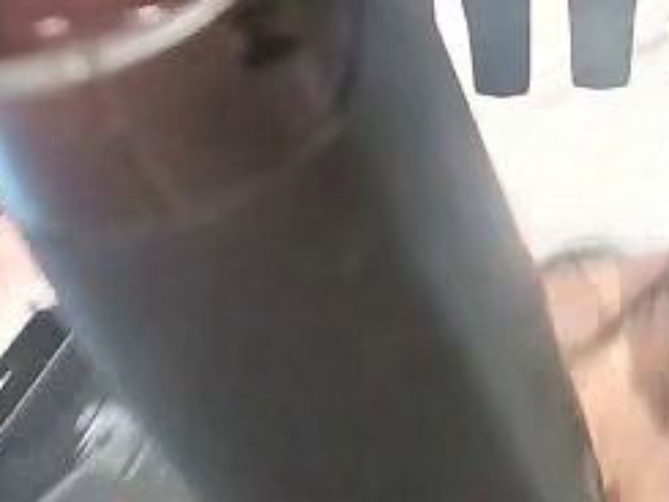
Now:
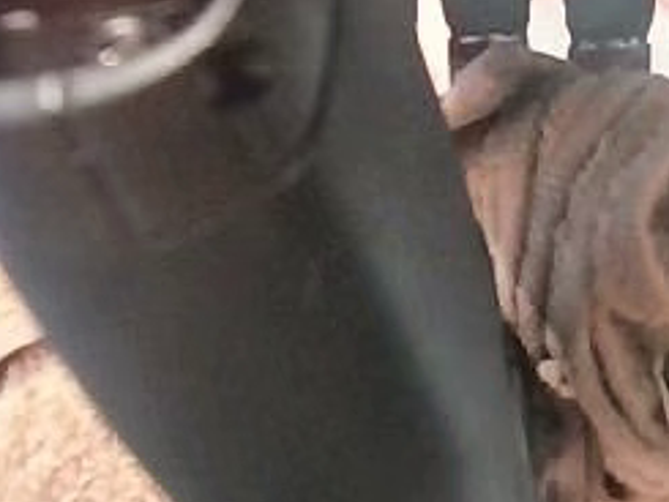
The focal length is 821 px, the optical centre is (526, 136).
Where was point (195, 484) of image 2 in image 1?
on the gripper
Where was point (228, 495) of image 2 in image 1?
on the gripper
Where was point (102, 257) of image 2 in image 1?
on the gripper
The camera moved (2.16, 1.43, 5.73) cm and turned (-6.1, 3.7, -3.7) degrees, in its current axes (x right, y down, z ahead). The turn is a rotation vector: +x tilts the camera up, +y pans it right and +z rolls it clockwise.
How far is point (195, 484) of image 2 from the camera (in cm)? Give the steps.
Same point in image 1: it moves with the camera, so can't triangulate
Depth ≈ 8.7 cm
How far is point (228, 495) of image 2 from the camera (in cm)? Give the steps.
Same point in image 1: it moves with the camera, so can't triangulate
Depth ≈ 8.8 cm
